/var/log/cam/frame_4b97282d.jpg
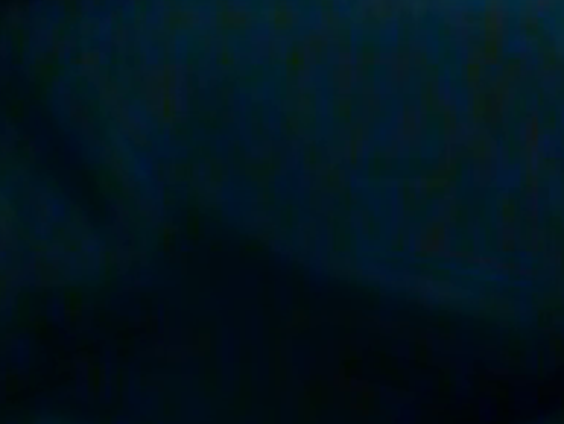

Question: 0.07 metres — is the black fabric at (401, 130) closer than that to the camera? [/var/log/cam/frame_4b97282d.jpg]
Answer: no

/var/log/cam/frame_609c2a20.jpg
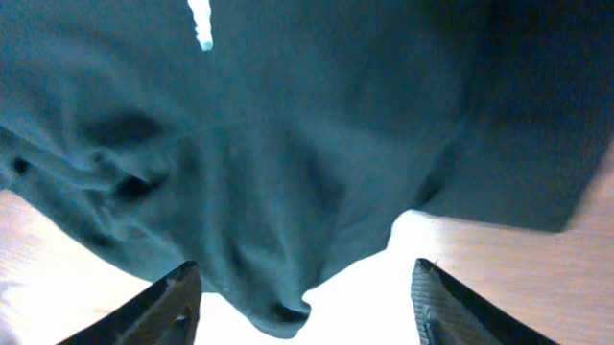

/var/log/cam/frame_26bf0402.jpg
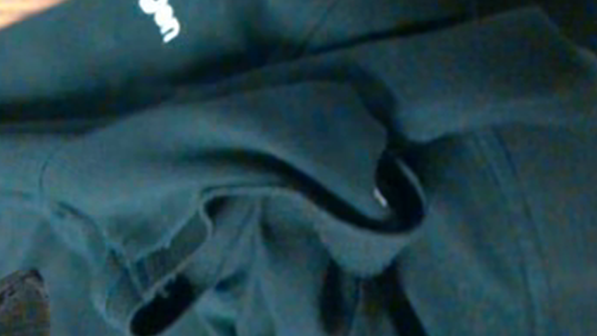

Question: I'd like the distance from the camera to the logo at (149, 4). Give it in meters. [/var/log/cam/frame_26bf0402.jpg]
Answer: 0.247 metres

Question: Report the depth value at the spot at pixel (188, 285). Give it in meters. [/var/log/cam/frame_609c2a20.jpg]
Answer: 0.086 metres

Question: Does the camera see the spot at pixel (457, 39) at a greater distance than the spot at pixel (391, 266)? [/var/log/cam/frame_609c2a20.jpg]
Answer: no

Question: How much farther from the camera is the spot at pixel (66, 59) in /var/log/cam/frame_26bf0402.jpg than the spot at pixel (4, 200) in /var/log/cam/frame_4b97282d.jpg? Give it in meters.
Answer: 0.147 metres

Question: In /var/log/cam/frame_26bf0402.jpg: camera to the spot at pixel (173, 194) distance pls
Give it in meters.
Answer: 0.211 metres

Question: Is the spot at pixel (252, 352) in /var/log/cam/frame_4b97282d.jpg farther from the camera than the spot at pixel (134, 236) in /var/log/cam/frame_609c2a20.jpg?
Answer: no

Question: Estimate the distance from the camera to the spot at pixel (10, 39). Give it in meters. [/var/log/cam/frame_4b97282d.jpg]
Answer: 0.115 metres

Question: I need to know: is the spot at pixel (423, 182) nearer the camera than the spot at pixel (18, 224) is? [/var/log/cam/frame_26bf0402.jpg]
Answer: yes

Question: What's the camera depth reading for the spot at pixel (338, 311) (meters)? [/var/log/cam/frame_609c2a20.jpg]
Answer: 0.227 metres

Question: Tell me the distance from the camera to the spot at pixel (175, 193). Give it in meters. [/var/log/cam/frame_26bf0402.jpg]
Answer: 0.211 metres

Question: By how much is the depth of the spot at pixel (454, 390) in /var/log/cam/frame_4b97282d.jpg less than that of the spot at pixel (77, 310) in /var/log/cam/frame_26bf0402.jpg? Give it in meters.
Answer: 0.141 metres

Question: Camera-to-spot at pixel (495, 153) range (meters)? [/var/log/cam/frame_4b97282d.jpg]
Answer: 0.123 metres

